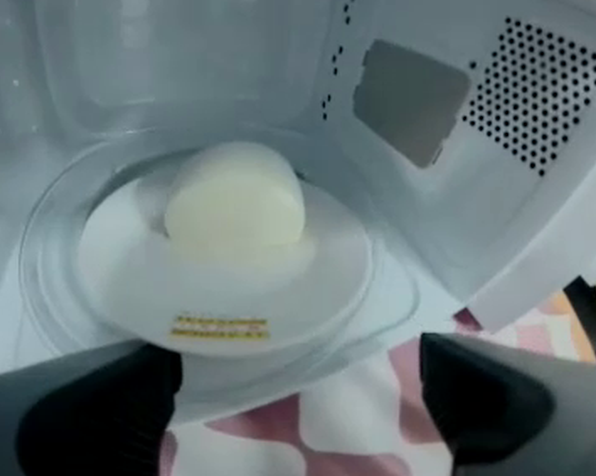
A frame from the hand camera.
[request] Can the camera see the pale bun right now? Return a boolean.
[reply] True
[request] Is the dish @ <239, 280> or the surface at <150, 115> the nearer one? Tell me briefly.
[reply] The dish @ <239, 280> is nearer.
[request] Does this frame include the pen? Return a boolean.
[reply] False
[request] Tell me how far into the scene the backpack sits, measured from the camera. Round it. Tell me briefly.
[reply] I can't spot any backpack.
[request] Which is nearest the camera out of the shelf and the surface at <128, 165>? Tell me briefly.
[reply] I can't see the shelf here.
